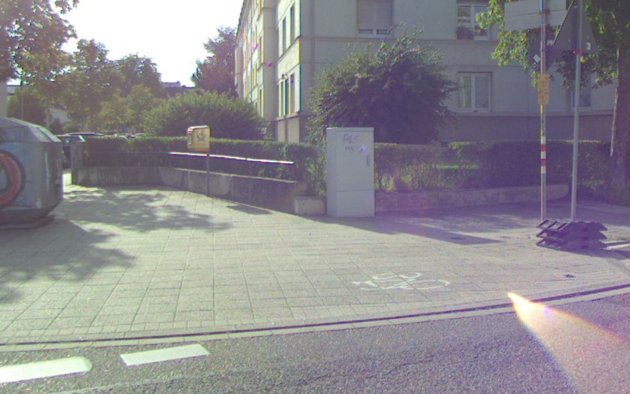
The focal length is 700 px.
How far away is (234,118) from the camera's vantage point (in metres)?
28.0

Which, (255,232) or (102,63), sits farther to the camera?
(102,63)

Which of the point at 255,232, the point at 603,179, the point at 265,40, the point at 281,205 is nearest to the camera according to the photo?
the point at 255,232

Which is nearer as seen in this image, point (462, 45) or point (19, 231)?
point (19, 231)

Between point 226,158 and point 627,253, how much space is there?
8.71 m

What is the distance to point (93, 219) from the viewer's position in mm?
10419

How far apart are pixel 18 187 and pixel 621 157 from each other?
1282 cm

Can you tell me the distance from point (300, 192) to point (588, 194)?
21.0 ft

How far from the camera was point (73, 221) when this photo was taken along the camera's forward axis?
10204 mm

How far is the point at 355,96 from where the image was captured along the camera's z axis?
16876mm

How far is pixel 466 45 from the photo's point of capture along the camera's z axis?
29538 mm

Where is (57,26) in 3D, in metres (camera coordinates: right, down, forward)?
(-7.73, -4.92, 20.79)

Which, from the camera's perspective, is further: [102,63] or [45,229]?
[102,63]

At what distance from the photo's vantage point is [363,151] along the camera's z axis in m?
11.8

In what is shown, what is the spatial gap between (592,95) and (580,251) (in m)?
21.9

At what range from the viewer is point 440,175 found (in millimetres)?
13870

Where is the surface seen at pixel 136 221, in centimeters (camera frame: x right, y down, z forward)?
(-257, 33, 1029)

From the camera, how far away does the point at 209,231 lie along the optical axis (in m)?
9.31

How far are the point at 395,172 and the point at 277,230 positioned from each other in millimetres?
4326

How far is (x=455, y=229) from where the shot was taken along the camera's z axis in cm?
964

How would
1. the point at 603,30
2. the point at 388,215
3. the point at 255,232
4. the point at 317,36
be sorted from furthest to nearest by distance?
the point at 317,36, the point at 603,30, the point at 388,215, the point at 255,232

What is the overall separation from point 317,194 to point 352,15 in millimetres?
18306

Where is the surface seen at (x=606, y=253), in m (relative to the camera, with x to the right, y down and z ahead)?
(3.21, 0.59, 7.77)
